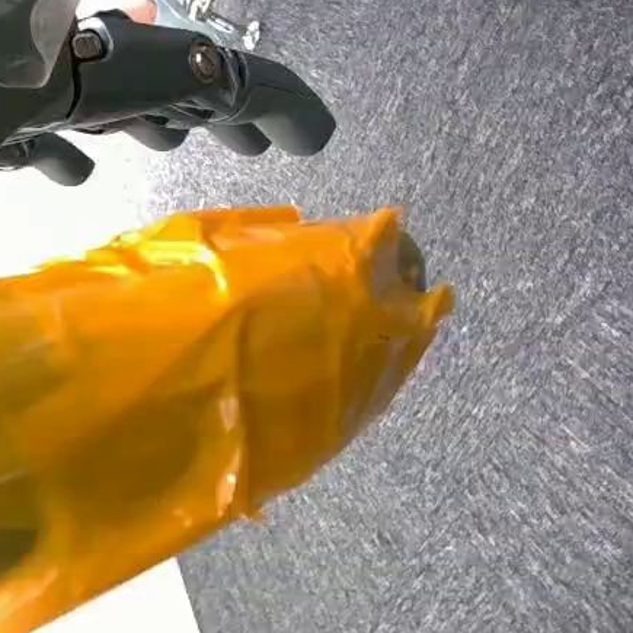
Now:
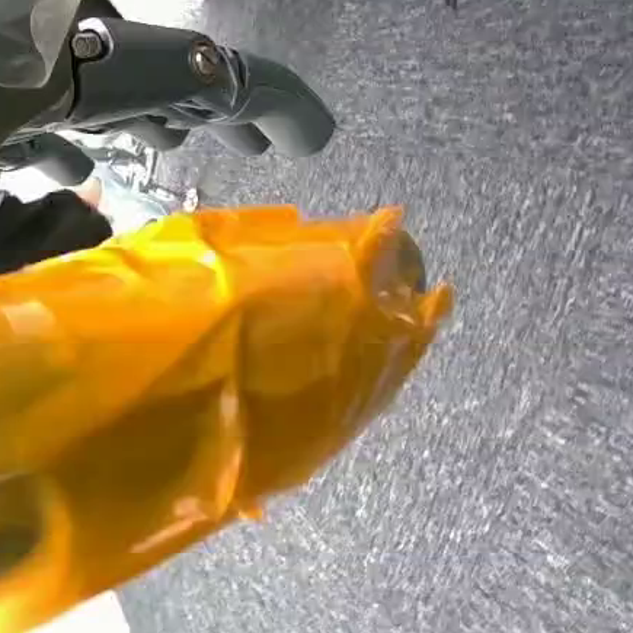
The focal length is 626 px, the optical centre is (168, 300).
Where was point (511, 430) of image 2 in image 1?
[564, 316]
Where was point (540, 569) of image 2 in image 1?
[561, 453]
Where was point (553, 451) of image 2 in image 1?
[605, 343]
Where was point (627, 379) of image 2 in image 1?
out of view
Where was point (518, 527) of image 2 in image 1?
[548, 412]
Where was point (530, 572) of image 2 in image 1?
[550, 455]
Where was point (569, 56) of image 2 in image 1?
out of view
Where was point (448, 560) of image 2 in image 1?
[468, 434]
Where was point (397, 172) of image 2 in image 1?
[496, 17]
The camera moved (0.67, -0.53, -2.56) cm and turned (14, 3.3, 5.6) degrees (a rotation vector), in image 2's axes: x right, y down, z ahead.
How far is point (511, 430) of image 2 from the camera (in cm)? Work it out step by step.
Same point in image 1: (564, 316)
Lens distortion: small
Corrected for the turn = (564, 316) rotated by (-14, -3.3, -5.6) degrees = (533, 432)
Disparity in x = 533 - 511 = 22 px
Pixels from centre = 533 - 168 = 365 px
Depth = (focal length * move right - pixels from centre * move ahead) / disparity = (626 * 0.67 - 365 * (-2.56)) / 22 = (419.42 - (-934.4)) / 22 = 1353.82 / 22 = 61.5 cm
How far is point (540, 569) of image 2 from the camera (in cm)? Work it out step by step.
Same point in image 1: (561, 453)
Lens distortion: small
Corrected for the turn = (561, 453) rotated by (-14, -3.3, -5.6) degrees = (565, 578)
Disparity in x = 565 - 540 = 25 px
Pixels from centre = 565 - 168 = 397 px
Depth = (focal length * move right - pixels from centre * move ahead) / disparity = (626 * 0.67 - 397 * (-2.56)) / 25 = (419.42 - (-1016.32)) / 25 = 1435.74 / 25 = 57.4 cm
